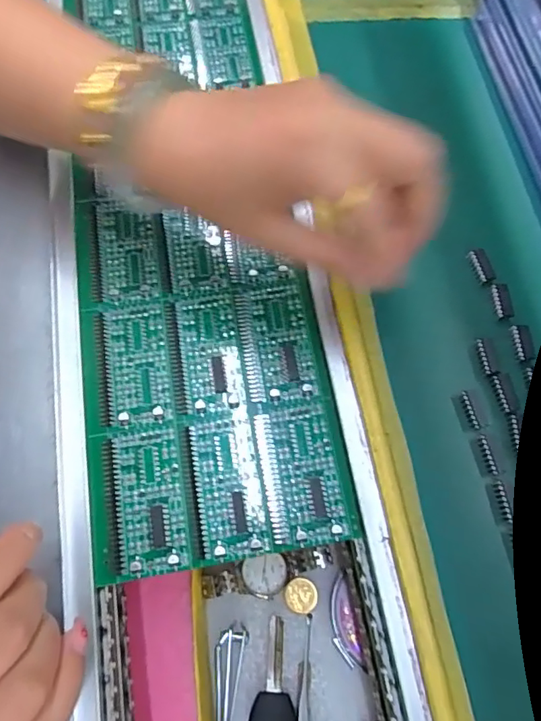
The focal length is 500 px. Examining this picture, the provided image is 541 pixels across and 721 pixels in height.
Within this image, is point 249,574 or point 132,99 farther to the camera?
point 249,574

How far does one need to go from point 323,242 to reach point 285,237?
0.052 ft

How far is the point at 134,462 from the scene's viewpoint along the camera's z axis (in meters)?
0.25

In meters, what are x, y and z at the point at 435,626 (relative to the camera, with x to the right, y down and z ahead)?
(0.071, 0.114, 0.214)

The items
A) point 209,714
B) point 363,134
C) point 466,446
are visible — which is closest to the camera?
point 363,134

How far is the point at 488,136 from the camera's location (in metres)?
0.32

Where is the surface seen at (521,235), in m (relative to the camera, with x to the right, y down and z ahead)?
(0.144, -0.072, 0.286)

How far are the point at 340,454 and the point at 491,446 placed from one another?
0.07 metres

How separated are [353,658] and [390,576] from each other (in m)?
0.09

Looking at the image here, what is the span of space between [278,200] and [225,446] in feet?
0.41

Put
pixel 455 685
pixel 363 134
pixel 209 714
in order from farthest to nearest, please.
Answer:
pixel 209 714 > pixel 455 685 > pixel 363 134

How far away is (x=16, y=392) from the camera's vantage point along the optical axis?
0.24 metres

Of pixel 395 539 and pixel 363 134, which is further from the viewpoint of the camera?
pixel 395 539

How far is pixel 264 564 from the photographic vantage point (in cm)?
29.4

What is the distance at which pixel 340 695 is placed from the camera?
0.926ft

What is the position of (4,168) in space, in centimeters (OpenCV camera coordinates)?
(-15.0, -10.8, 28.1)

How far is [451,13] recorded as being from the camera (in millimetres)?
344

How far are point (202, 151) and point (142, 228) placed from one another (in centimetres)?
10.4

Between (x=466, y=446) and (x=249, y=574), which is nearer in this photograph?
(x=466, y=446)

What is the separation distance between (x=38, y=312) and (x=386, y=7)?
0.996 ft

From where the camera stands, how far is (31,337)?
0.25 metres

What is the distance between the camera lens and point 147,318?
0.27 meters

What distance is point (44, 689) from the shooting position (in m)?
0.17
